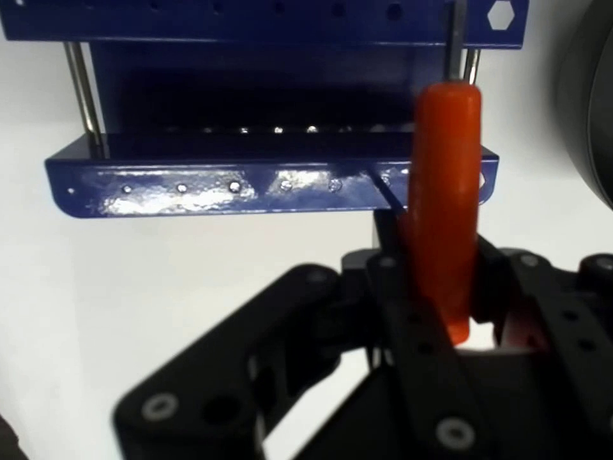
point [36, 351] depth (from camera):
31.5 centimeters
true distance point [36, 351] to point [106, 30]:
22.3 centimeters
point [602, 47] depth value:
20.0 centimeters
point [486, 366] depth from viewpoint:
8.8 centimeters
